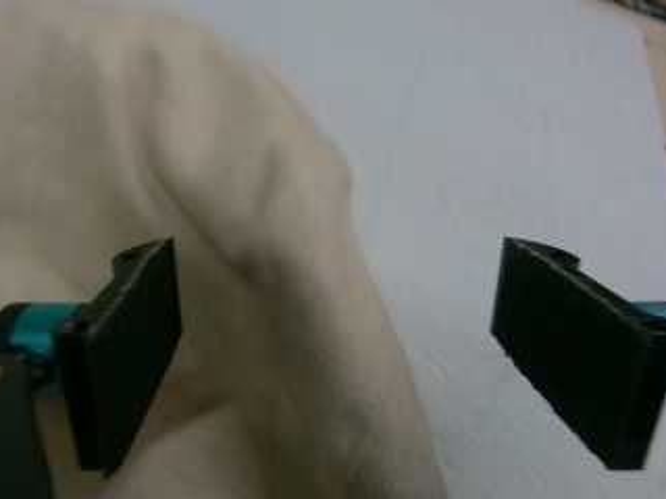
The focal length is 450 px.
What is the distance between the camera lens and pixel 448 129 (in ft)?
0.620

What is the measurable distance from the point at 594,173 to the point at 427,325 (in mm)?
118

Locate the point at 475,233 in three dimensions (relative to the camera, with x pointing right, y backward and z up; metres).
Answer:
(0.049, -0.161, 0.005)

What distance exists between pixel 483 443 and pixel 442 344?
0.027 m

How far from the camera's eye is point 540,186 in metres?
0.186

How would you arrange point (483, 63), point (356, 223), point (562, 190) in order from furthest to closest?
1. point (483, 63)
2. point (562, 190)
3. point (356, 223)

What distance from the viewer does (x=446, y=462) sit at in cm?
11.5

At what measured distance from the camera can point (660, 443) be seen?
0.450ft

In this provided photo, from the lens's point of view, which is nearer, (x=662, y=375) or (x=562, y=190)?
(x=662, y=375)

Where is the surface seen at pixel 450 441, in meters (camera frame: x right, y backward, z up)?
(0.030, -0.118, -0.049)

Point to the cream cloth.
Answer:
(57, 156)

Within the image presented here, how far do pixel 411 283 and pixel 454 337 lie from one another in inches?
0.79

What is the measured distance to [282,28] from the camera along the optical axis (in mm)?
196

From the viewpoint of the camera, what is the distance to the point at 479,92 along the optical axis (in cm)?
21.1

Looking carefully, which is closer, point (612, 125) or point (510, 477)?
point (510, 477)

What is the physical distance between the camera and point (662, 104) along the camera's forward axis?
291mm

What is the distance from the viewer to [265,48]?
184mm

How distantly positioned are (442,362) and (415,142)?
0.088 meters
